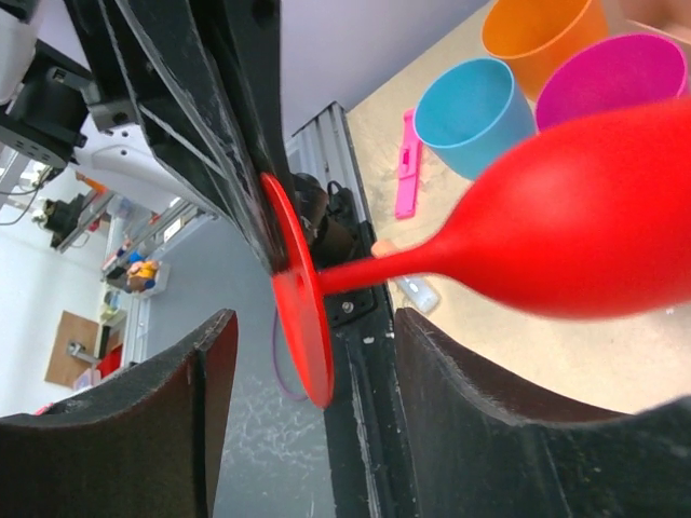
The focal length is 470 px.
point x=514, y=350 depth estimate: 0.43 metres
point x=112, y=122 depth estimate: 0.18 metres
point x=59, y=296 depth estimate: 2.64 metres
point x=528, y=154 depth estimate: 0.16 metres
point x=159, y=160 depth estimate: 0.18 metres
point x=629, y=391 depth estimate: 0.37 metres
